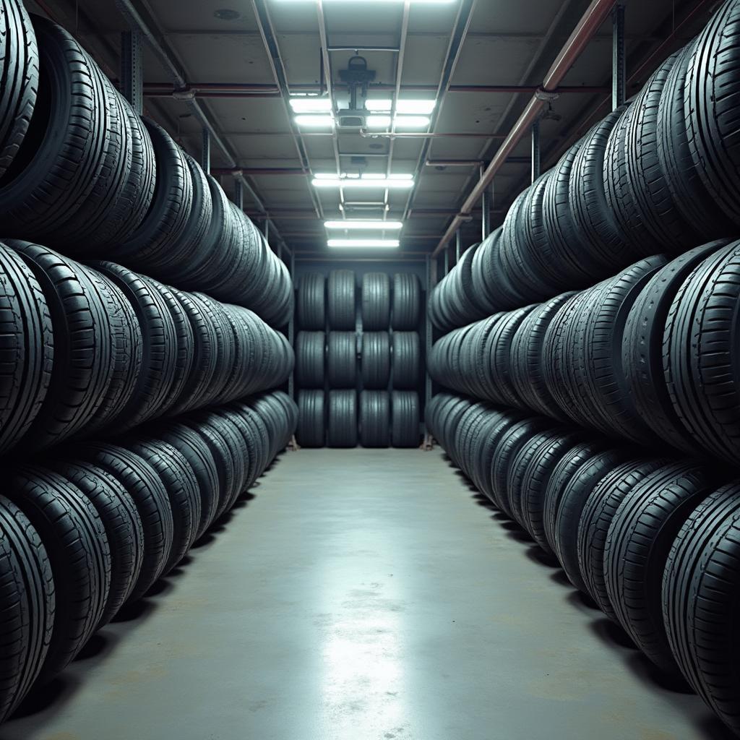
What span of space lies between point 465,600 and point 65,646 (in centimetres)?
207

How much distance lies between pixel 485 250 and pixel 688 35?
7.91 feet

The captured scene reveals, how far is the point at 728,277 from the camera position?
2234 mm

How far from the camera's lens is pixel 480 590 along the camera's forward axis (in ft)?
13.1

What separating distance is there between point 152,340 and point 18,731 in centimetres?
193

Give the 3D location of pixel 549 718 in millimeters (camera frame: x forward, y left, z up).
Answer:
(2465, -632, -1226)

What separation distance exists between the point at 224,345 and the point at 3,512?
9.74 ft

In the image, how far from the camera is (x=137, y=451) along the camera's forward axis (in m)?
3.79

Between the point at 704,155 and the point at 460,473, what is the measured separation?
6822 mm

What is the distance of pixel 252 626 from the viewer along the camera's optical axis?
11.2 feet

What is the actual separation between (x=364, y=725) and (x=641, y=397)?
1646 mm

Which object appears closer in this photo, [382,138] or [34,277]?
[34,277]

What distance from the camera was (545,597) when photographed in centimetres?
386

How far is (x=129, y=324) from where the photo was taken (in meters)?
3.29

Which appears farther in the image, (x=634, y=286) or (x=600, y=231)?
(x=600, y=231)

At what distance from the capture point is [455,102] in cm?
714

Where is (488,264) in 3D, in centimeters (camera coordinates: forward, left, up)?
(662, -112, 99)

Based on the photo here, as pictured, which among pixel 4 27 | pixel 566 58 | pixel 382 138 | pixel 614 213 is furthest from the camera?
pixel 382 138

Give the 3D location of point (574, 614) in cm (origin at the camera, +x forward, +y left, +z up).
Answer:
(360, -105, -125)

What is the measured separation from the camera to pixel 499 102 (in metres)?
7.10

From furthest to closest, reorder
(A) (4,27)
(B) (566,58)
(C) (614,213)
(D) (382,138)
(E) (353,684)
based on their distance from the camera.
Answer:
(D) (382,138), (B) (566,58), (C) (614,213), (E) (353,684), (A) (4,27)

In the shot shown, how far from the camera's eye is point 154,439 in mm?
4180
